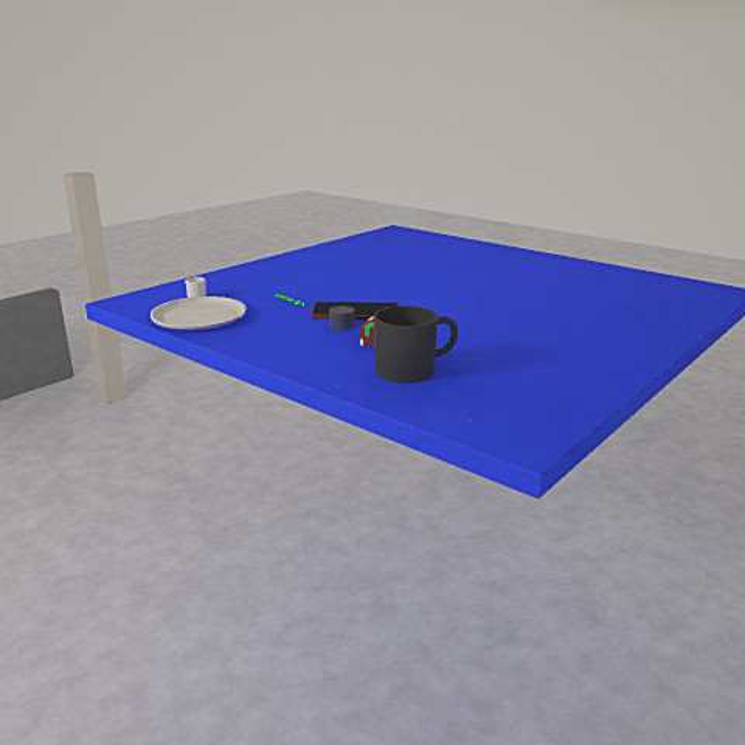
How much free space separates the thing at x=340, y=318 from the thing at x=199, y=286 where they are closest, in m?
about 0.259 m
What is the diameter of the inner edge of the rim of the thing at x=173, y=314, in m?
about 0.146 m
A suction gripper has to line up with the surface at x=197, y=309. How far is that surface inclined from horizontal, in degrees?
about 2 deg
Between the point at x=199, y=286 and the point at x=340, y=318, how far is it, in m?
about 0.289 m
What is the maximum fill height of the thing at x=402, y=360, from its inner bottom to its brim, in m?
about 0.074 m
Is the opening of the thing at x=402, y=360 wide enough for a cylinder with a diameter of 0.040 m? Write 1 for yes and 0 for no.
1
